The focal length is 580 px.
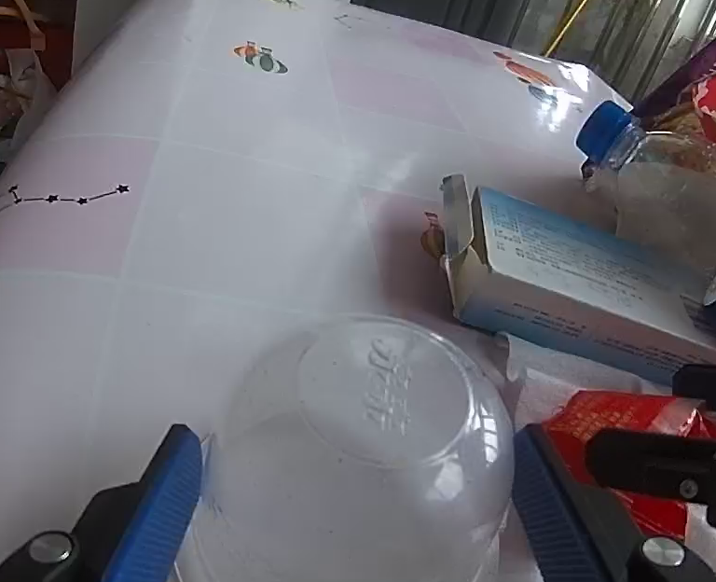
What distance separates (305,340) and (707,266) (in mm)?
202

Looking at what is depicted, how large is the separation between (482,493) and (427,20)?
1.05 m

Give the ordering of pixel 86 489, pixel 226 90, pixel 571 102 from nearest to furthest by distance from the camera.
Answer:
pixel 86 489, pixel 226 90, pixel 571 102

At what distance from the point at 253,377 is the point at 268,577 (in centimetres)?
4.1

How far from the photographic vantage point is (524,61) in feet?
2.05

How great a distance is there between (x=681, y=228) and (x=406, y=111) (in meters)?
0.21

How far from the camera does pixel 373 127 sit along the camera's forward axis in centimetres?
34.3

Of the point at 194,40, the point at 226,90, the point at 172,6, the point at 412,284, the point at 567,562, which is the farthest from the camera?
the point at 172,6

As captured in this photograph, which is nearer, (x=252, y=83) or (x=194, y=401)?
(x=194, y=401)

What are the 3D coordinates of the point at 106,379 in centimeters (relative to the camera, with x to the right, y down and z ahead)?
(-7.3, 2.6, 15.5)

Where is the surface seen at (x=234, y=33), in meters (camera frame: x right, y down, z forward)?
(-0.094, -0.199, 0.404)

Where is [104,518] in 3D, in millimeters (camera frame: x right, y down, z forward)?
(-41, 37, 81)

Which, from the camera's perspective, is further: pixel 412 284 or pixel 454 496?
pixel 412 284

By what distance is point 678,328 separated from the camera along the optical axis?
215 mm

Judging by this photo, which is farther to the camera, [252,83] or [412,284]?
[252,83]

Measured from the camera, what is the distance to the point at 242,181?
0.25 metres

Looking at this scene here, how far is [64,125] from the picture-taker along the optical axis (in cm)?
25.3

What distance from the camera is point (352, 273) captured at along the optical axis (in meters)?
0.23

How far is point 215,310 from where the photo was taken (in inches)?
7.48

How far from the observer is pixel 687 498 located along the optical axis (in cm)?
12.1

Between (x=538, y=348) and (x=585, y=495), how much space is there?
5.51 inches

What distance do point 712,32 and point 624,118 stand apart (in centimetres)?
142.5

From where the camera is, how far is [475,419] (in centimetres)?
10.3
